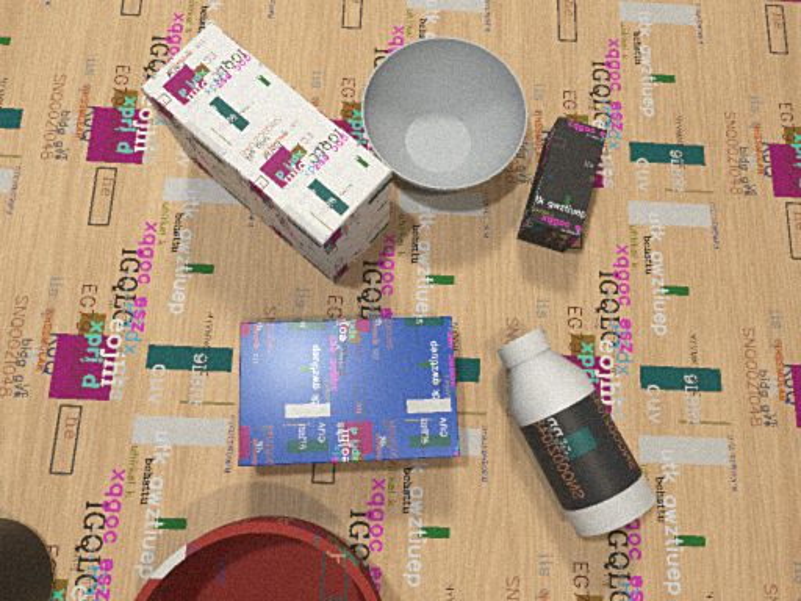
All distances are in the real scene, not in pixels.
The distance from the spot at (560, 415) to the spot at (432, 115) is 0.220 m.
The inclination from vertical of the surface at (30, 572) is 0 deg.
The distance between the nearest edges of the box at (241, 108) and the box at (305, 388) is 0.031 m.
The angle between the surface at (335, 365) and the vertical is 90 deg.
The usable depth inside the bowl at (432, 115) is 0.041 m.
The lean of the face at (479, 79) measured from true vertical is 33 deg.
